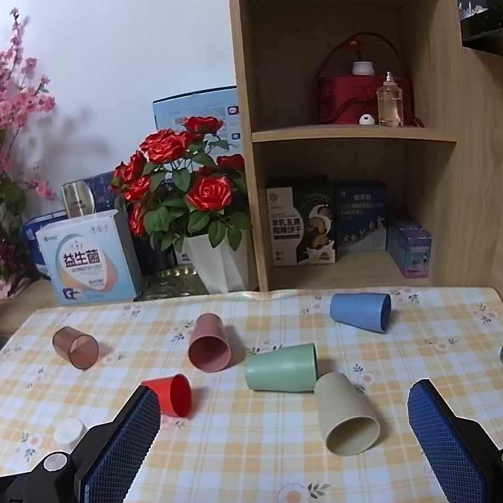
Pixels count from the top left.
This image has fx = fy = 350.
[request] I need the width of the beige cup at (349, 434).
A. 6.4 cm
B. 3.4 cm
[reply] A
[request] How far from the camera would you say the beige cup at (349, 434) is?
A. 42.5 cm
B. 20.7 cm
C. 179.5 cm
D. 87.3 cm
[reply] A
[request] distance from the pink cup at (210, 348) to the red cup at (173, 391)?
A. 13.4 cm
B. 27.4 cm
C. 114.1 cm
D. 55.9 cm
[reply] A
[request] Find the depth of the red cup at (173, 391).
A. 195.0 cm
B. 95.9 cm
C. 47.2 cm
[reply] C
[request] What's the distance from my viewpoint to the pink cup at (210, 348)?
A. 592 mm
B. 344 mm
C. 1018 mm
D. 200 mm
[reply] A
